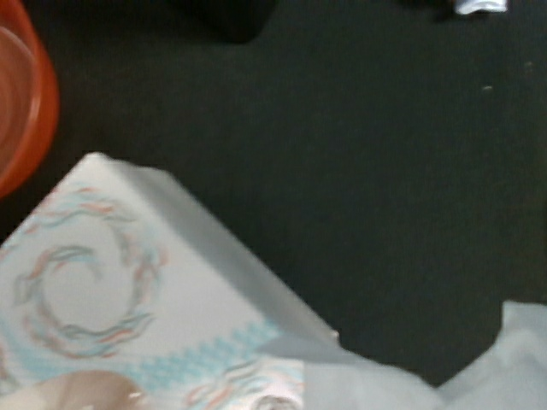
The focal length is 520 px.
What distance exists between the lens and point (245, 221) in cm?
25.2

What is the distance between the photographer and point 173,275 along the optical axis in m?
0.16

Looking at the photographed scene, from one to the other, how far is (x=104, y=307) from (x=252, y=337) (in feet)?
0.15

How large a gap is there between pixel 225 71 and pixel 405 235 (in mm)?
118

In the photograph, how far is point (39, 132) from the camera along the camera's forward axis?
0.749 feet

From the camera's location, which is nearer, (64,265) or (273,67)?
(64,265)

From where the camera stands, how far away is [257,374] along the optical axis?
15.5 centimetres

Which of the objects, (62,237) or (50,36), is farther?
(50,36)

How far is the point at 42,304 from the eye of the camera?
0.16 m

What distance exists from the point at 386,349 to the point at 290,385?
0.11 m

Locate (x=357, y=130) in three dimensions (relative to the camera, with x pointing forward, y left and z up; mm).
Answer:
(251, -40, 37)

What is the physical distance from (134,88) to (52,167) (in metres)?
0.06

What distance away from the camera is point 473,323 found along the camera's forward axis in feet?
0.82

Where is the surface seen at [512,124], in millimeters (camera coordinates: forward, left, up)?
(249, -113, 39)

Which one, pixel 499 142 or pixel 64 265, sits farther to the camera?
pixel 499 142

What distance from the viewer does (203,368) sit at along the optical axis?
155 mm

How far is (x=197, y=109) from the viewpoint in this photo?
9.94 inches

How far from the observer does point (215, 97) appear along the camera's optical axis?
0.827 ft

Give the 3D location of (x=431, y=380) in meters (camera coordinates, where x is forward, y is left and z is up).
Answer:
(0.249, -0.074, -0.083)

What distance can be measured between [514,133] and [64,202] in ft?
0.67

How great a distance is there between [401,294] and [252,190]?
8.7 centimetres
